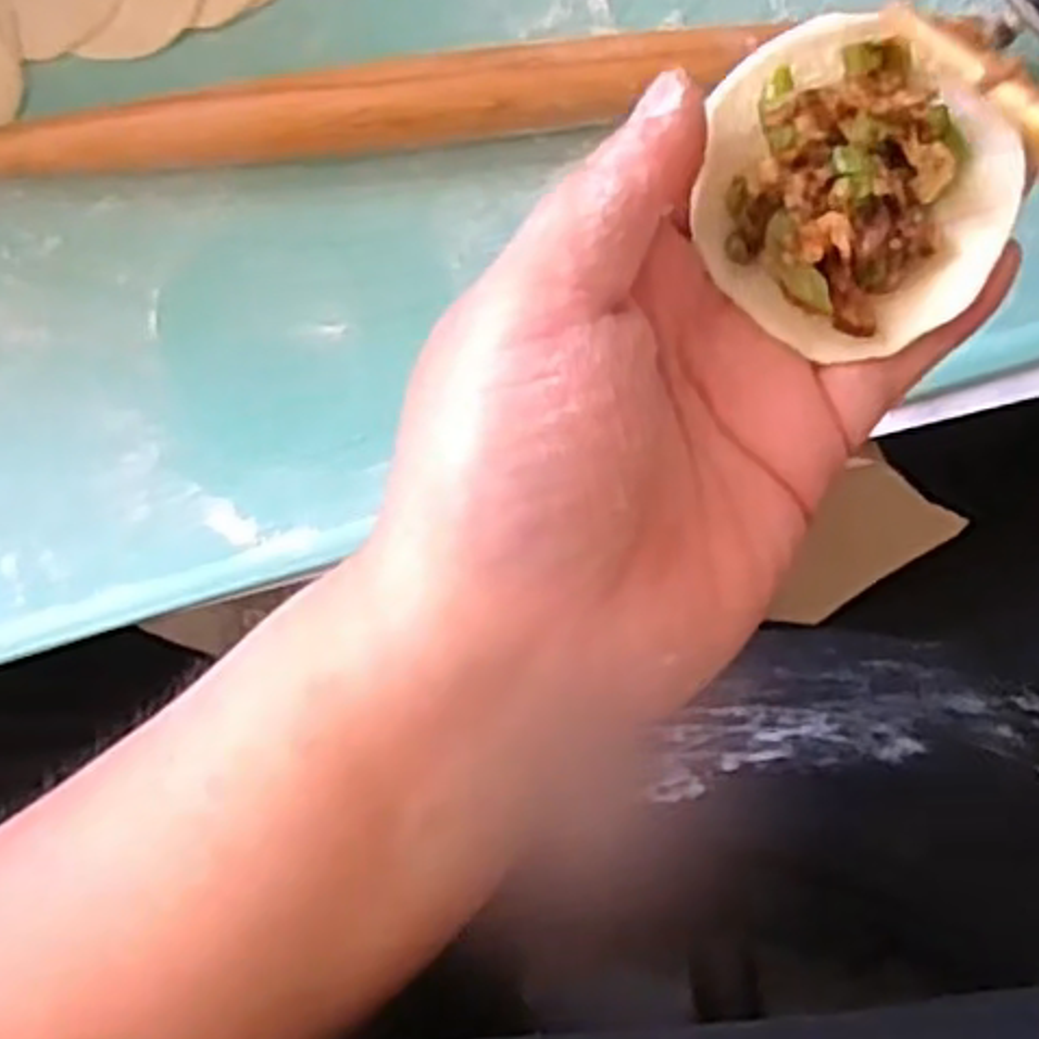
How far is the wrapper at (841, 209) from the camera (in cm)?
23.0
